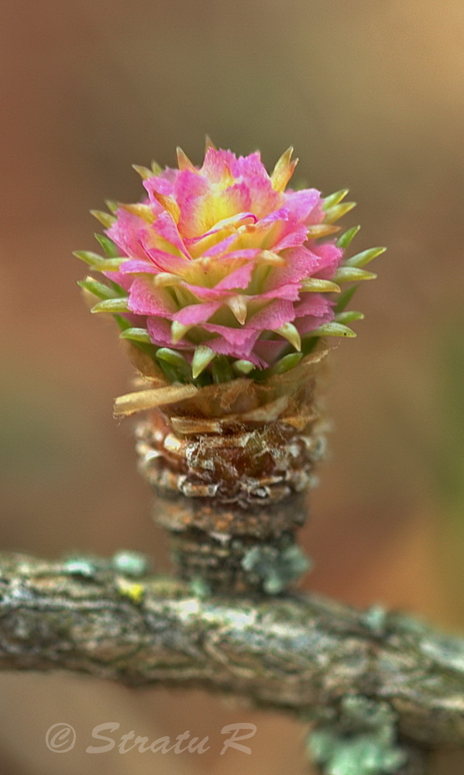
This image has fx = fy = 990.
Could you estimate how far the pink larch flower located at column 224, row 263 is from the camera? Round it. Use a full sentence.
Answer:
Looking through the camera, the pink larch flower located at column 224, row 263 is about 4 centimetres away.
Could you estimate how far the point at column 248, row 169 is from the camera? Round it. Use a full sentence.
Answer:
Looking through the camera, the point at column 248, row 169 is about 4 centimetres away.
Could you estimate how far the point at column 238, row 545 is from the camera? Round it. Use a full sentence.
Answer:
Looking through the camera, the point at column 238, row 545 is about 5 centimetres away.
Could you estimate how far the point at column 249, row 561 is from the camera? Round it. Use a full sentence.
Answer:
Looking through the camera, the point at column 249, row 561 is about 5 centimetres away.
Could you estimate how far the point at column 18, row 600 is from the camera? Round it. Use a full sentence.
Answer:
Looking through the camera, the point at column 18, row 600 is about 5 centimetres away.
